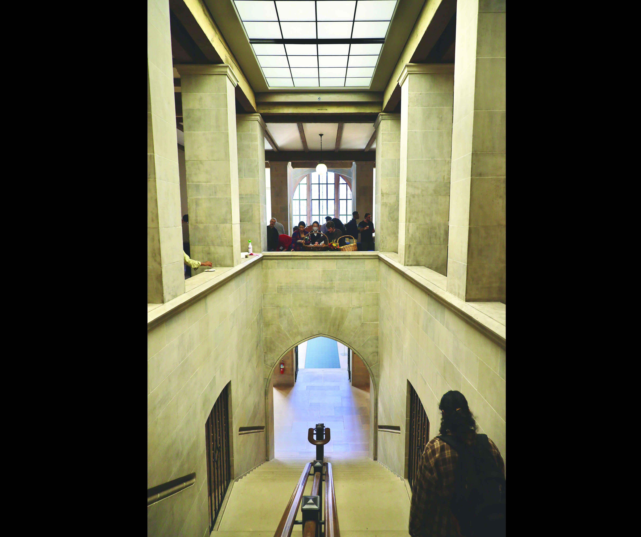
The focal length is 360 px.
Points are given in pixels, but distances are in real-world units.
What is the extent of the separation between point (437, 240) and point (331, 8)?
140 inches

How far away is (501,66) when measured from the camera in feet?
9.98

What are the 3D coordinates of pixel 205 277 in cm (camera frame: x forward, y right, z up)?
(459, -146, -12)

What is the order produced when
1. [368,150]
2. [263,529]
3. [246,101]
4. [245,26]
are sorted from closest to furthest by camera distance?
[263,529], [245,26], [246,101], [368,150]

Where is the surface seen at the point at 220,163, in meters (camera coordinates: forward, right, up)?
(5.50, -1.52, 1.60)

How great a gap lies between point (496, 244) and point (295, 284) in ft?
17.1

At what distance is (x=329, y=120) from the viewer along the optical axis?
8.30 m

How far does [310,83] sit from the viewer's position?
7.31 metres

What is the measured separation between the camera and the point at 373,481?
550cm

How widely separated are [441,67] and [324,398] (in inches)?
389

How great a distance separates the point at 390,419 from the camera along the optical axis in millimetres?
6660

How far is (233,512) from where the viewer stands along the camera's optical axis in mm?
4715

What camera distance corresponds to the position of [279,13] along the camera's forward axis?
4648 millimetres

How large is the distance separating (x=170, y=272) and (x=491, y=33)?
11.4 ft

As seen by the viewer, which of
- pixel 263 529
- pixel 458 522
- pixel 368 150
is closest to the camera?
pixel 458 522

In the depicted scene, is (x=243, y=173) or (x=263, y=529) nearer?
(x=263, y=529)

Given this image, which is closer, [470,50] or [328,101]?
[470,50]

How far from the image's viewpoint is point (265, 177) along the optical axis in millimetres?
9078

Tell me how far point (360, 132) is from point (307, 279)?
17.0ft

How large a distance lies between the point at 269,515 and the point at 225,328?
242 centimetres

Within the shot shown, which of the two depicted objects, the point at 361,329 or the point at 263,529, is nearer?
the point at 263,529

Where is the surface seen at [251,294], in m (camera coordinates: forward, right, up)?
(6.85, -1.31, -0.50)

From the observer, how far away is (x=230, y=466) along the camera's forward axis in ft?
17.8
